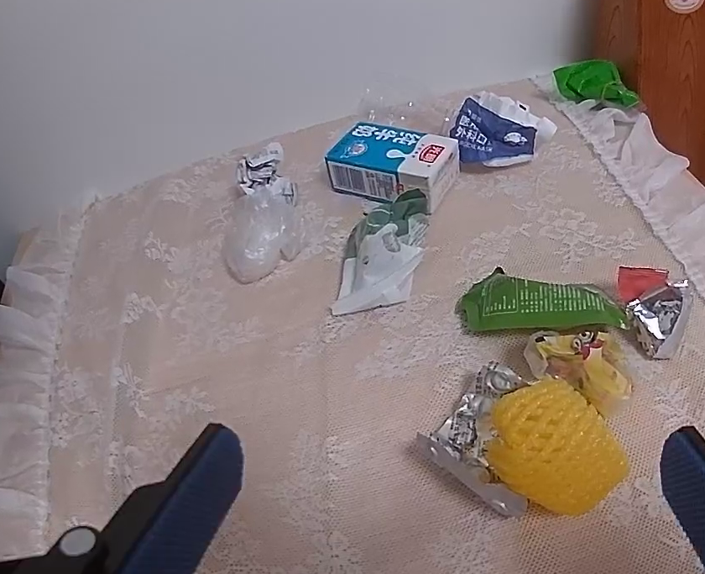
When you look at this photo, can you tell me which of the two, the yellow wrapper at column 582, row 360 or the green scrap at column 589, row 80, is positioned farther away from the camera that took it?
green scrap

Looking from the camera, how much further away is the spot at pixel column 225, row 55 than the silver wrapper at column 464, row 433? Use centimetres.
19.7

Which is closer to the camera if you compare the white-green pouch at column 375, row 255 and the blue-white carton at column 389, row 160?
white-green pouch

